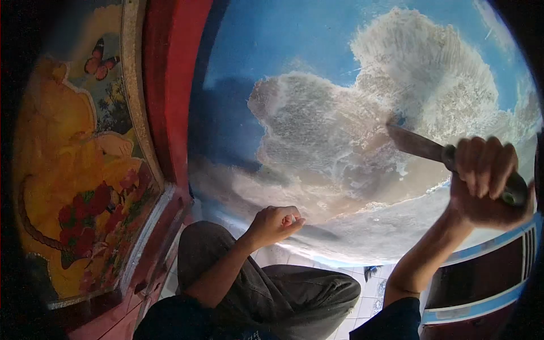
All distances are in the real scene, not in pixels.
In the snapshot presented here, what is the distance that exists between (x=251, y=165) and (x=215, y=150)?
95 millimetres

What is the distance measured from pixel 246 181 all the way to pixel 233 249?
19.6 cm

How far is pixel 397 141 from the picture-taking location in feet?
0.66

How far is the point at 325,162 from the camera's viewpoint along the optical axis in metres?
0.30

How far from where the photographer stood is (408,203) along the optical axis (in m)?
0.31

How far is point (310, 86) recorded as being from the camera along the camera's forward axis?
0.644 feet

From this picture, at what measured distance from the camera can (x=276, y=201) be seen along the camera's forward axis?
0.49 metres

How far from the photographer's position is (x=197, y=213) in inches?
34.19

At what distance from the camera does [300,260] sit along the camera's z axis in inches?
39.91

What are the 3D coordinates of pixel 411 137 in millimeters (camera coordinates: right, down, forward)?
(152, -40, 160)

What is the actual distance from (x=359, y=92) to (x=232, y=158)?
30.2cm

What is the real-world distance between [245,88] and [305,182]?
224mm

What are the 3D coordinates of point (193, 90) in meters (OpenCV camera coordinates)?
(-0.151, -0.141, 0.252)

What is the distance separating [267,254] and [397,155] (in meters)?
0.90

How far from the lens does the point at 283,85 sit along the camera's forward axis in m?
0.21

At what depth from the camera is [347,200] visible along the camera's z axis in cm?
37.2

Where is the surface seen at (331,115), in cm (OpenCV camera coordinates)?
(6.8, -7.7, 22.1)

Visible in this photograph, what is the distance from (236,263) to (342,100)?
33.7 centimetres
